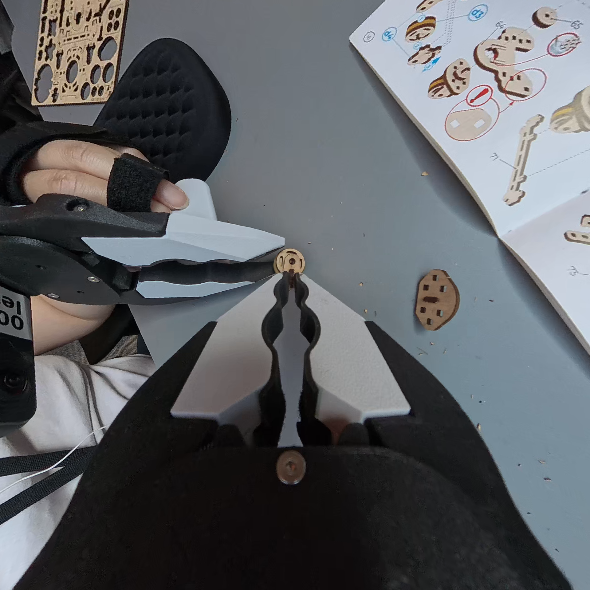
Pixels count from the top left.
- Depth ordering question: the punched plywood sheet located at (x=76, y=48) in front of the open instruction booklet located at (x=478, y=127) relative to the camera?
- nope
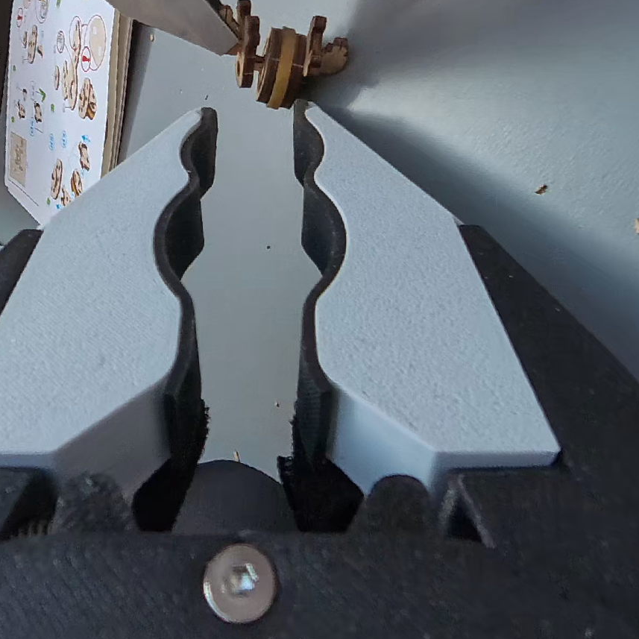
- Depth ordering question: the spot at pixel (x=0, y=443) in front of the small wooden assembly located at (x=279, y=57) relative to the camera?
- yep
